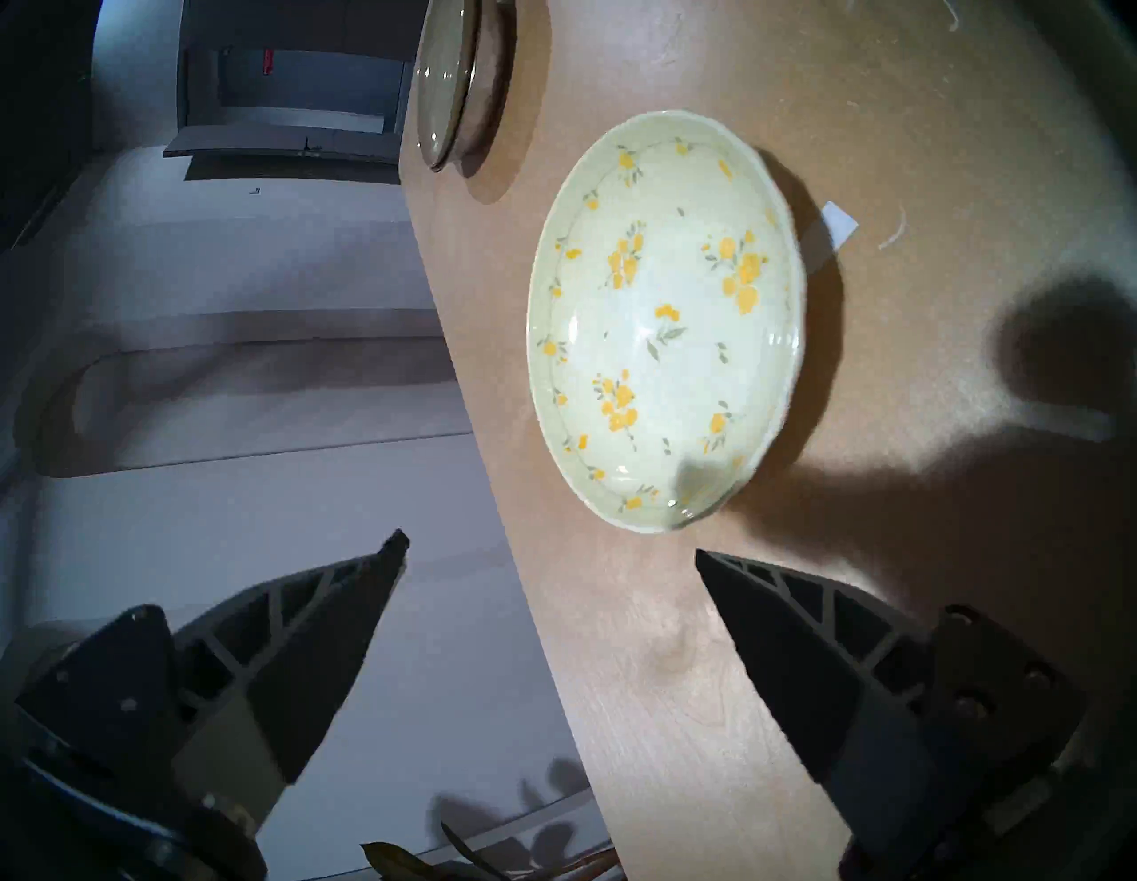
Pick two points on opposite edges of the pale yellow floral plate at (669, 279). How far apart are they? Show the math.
Actual span ≈ 16.7 cm
Edge pixels: (661, 531), (670, 111)
Span in pixels = √((670 − 661)² + (531 − 111)²) = 420 px
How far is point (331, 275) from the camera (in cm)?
202.6
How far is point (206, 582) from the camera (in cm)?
107.9
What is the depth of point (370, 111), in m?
4.59
